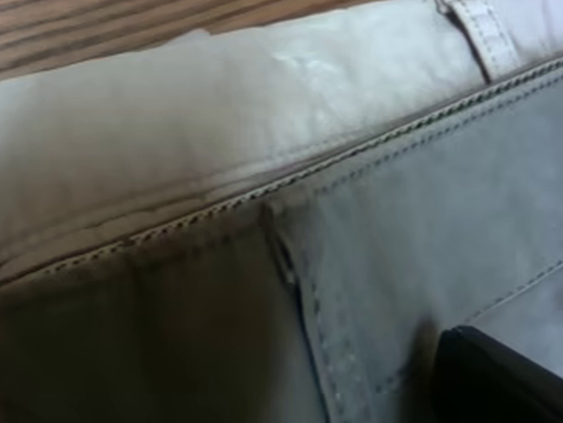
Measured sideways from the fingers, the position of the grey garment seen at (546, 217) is 7.2 cm right.
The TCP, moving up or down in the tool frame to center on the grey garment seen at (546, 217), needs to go 0.9 cm up.
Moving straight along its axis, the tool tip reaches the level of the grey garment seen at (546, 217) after 3.0 cm.
